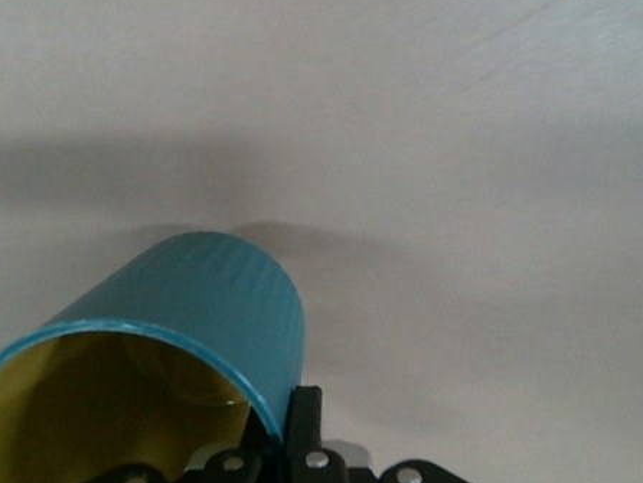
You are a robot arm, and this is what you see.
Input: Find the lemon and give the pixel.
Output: Not found
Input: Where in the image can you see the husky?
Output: Not in this picture
Input: Please tell me the depth of the point at (619, 16) as seen from the camera. Report lengths in cm.
Output: About 22.3 cm
Input: the cup near (156, 362) or the point at (105, 284) nearer to camera
Output: The point at (105, 284)
